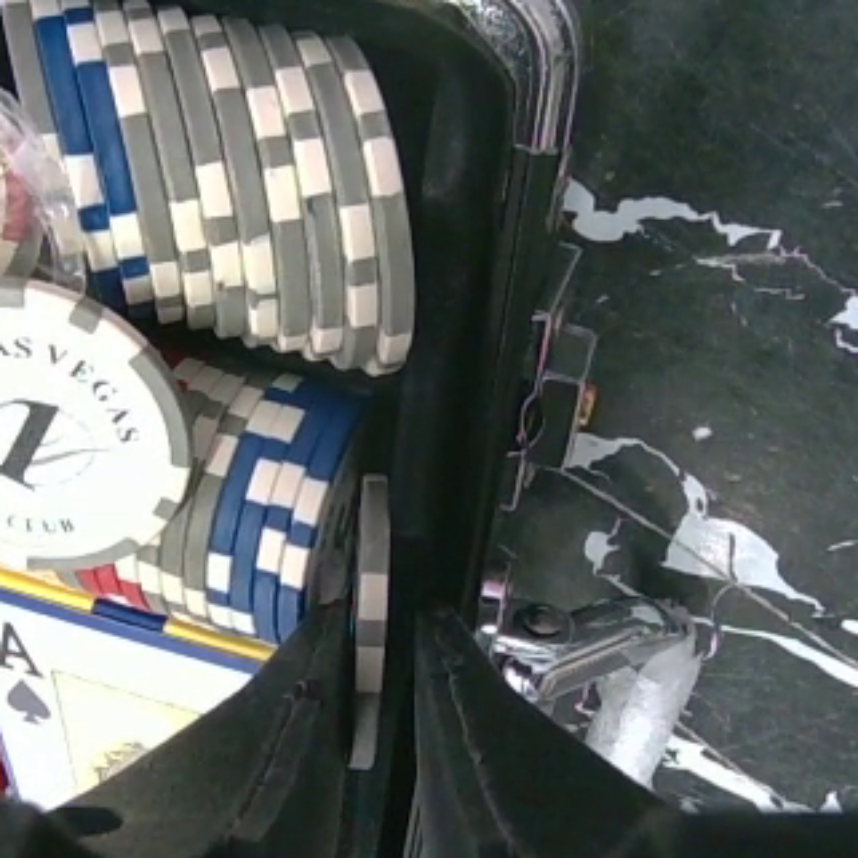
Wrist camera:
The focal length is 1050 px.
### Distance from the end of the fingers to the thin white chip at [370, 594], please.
2.1 cm

